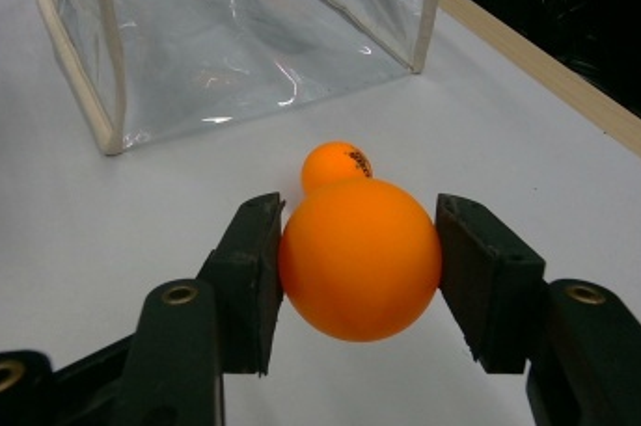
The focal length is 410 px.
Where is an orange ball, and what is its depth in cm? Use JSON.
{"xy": [360, 257], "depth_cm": 7.9}
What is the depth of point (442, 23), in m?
0.40
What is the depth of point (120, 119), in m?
0.22
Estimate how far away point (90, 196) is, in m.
0.21
